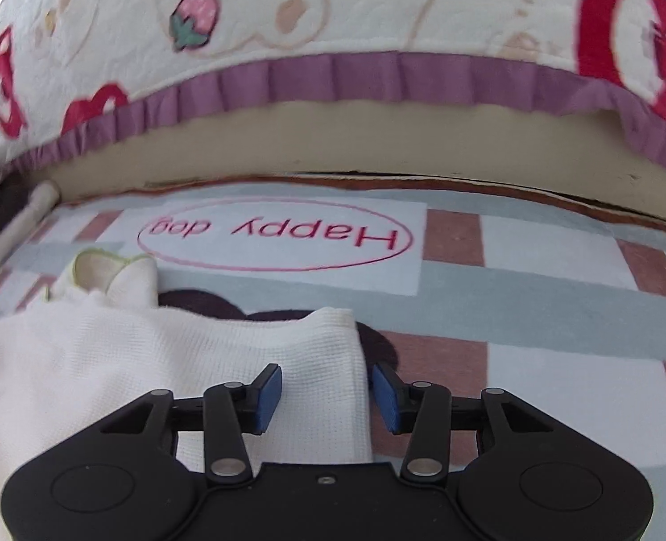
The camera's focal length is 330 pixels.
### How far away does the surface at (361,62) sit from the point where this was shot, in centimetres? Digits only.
24.5

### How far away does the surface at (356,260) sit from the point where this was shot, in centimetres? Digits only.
23.3

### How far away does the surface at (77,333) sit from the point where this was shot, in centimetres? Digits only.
15.6

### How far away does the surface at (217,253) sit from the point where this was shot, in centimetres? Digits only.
26.4

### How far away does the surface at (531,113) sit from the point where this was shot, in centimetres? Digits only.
22.8

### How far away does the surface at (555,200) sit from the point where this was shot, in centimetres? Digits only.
26.3

